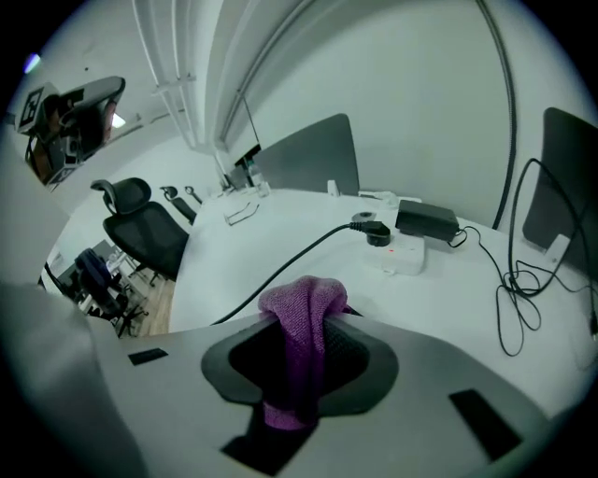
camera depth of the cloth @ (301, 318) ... 8.8cm
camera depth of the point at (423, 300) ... 13.4cm
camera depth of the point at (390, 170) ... 52.5cm
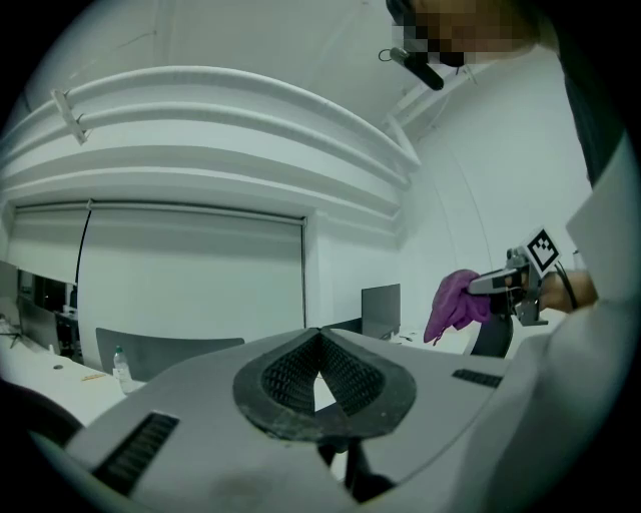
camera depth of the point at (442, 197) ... 115.8cm
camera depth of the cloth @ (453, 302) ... 23.7cm
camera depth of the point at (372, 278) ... 119.6cm
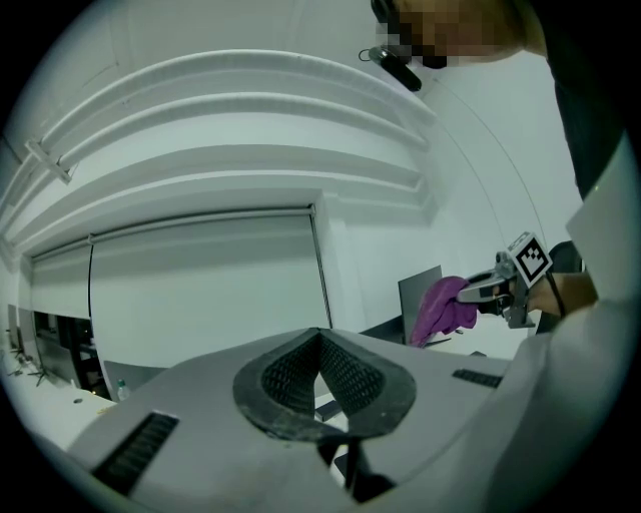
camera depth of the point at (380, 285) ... 82.3cm
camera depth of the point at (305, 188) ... 80.6cm
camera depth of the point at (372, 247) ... 86.4cm
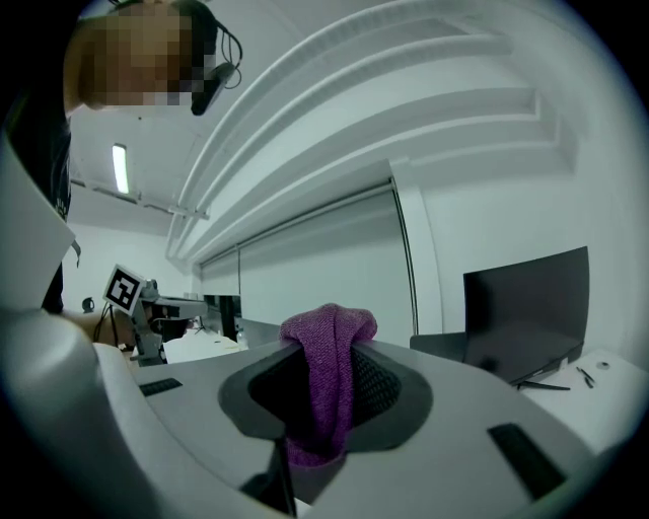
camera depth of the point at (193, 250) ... 227.9cm
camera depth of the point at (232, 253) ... 182.5cm
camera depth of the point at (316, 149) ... 79.0cm
